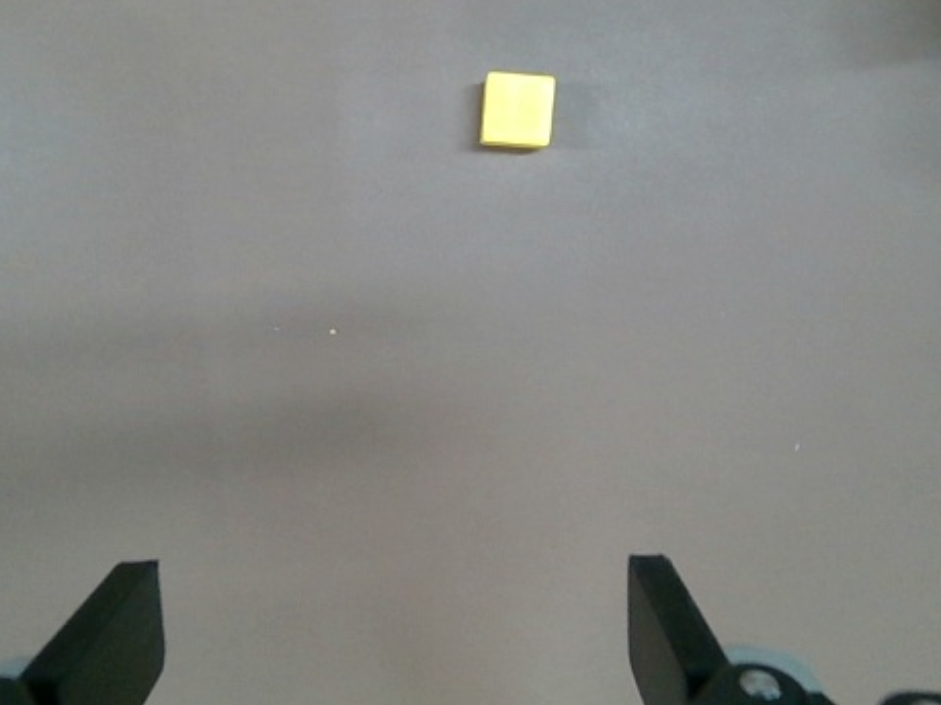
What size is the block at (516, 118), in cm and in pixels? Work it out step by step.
True size ≈ 5.6 cm
Opposite edges: (514, 150), (520, 73)
Apparent size = sqrt((520 - 514)^2 + (150 - 73)^2) = 77 px
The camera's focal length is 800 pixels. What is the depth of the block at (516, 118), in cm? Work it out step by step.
Distance = focal length * true size / apparent size = 800 * 5.6 / 77 = 58.2 cm
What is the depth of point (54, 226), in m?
0.634
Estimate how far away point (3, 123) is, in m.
0.625
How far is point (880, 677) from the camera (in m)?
0.670
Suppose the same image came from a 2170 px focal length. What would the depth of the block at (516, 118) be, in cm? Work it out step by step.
Distance = focal length * true size / apparent size = 2170 * 5.6 / 77 = 157.8 cm
